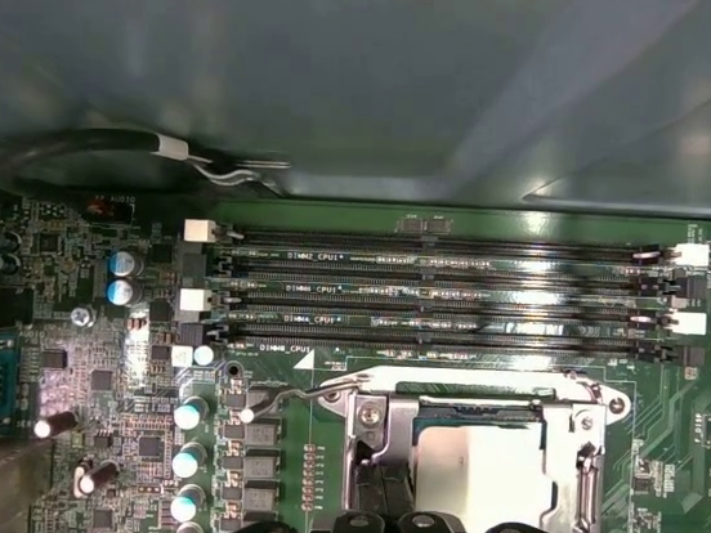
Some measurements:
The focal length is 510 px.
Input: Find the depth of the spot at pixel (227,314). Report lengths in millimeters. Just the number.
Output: 158
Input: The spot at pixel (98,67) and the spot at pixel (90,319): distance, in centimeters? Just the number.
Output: 10.3
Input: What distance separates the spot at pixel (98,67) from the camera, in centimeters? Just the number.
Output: 8.4
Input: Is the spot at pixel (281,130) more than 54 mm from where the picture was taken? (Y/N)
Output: Y.
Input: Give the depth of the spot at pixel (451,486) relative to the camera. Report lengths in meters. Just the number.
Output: 0.158
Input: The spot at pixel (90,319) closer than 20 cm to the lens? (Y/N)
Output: Y.
